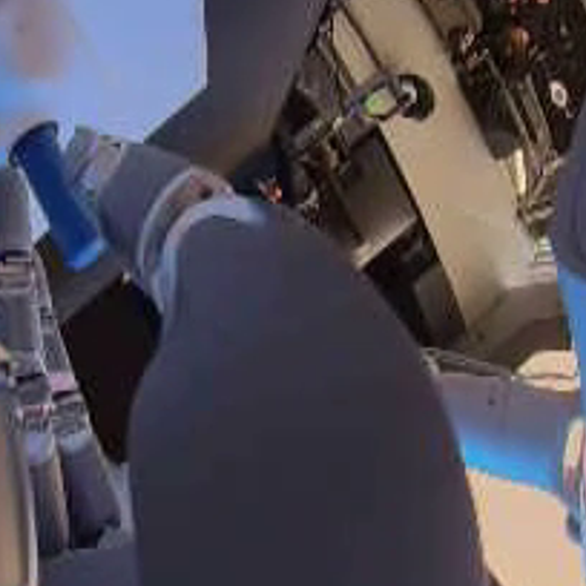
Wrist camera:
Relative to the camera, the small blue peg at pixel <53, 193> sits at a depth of 10.7 centimeters.
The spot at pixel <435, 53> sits 249.0 centimeters from the camera.
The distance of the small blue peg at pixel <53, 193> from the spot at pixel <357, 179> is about 146.9 centimeters.
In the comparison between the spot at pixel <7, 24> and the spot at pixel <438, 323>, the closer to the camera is the spot at pixel <7, 24>.
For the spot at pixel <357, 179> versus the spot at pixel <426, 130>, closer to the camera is the spot at pixel <357, 179>.
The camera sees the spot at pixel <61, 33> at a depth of 9.1 centimeters.
